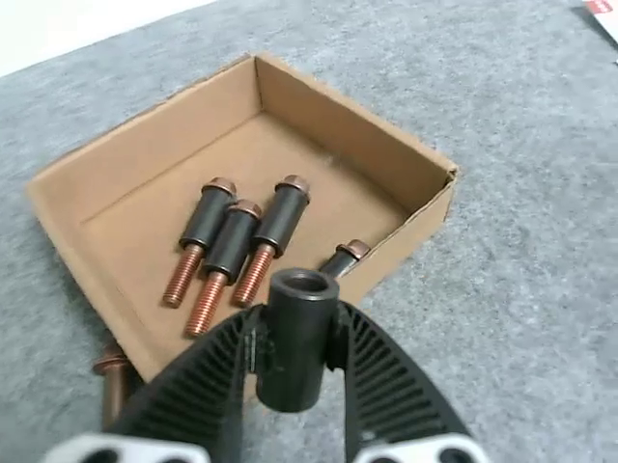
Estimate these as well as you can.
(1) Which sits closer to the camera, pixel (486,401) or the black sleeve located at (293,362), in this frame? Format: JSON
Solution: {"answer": "black sleeve located at (293,362)"}
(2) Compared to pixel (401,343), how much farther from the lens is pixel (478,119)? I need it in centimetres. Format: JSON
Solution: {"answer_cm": 8.2}
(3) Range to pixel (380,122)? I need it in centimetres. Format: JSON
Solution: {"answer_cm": 21.5}
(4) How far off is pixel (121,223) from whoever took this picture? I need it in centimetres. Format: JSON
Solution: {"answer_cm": 24.2}
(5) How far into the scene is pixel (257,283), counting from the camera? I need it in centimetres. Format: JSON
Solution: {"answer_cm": 20.3}
